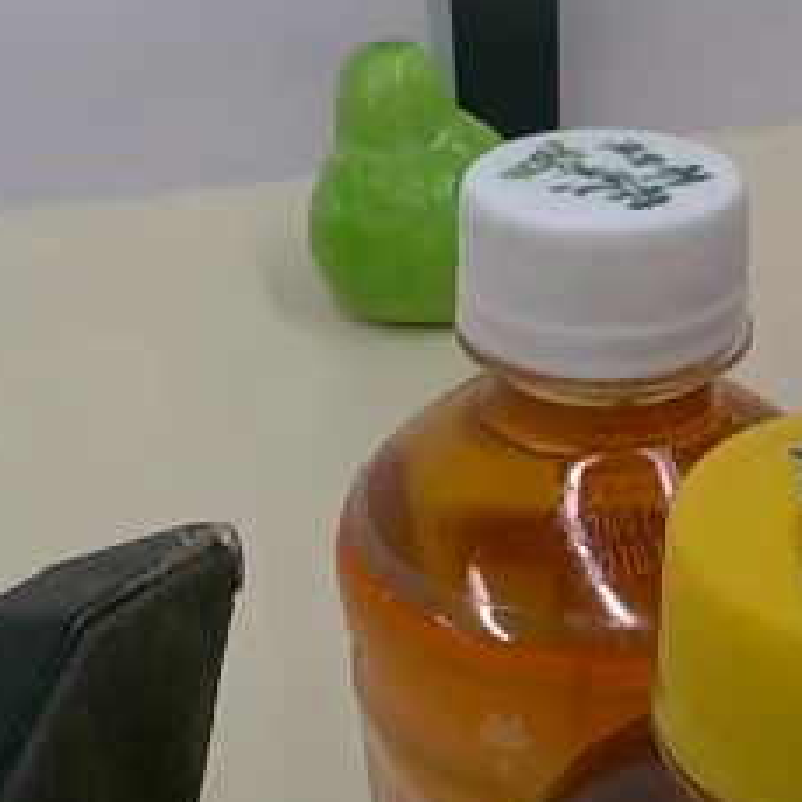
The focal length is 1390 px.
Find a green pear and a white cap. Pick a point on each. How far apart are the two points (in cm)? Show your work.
Green pear: pixel (386, 197), depth ≈ 42.4 cm
White cap: pixel (604, 239), depth ≈ 12.9 cm
Difference across the image ≈ 8.4 cm
Depth difference = 42.4 - 12.9 = 29.5 cm
Total distance = sqrt(difference across the image^2 + depth difference^2) = sqrt(8.4^2 + 29.5^2) = 30.7 cm
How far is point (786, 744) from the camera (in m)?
0.08
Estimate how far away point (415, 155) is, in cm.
42.5
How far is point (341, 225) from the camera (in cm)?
43.0
